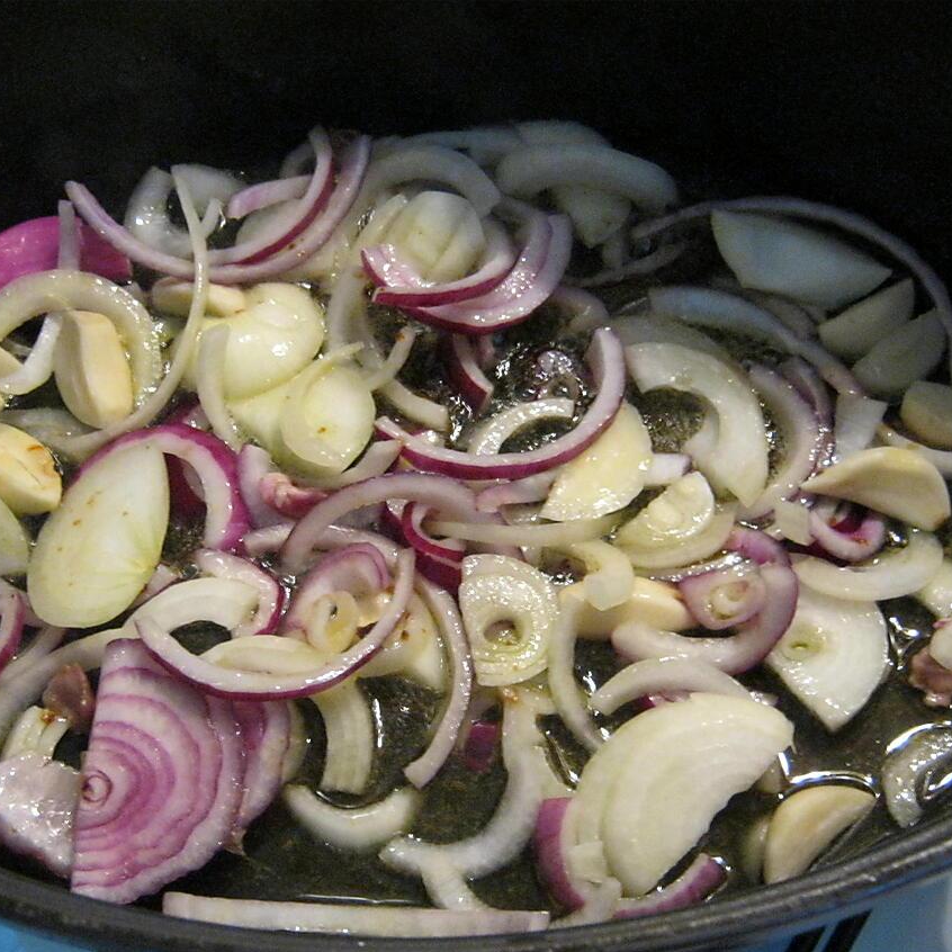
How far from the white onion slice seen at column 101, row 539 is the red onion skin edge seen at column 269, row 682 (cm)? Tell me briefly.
I'd say 5.2 centimetres.

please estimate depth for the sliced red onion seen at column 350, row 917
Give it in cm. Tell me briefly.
I'd say 31.5 centimetres.

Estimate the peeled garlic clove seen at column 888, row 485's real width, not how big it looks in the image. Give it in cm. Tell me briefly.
Maybe 1.4 centimetres.

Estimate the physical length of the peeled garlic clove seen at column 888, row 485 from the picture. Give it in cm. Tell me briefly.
It's 3.1 centimetres long.

